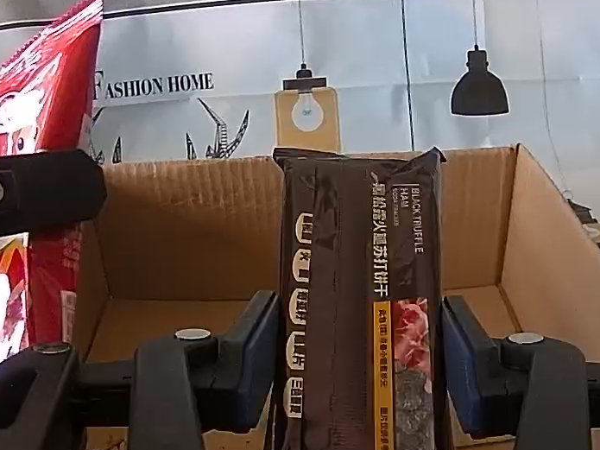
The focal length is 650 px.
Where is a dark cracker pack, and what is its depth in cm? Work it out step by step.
Pixel: (359, 313)
Edge pixels: (283, 315), (440, 315)
Span in pixels = 440 - 283 = 157 px
Actual span: about 3.0 cm
Distance from the camera = focal length * actual span / span in pixels = 650 * 3.0 / 157 = 12.4 cm
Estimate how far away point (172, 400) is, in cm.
7.6
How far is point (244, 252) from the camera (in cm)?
40.0
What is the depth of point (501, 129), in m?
0.616
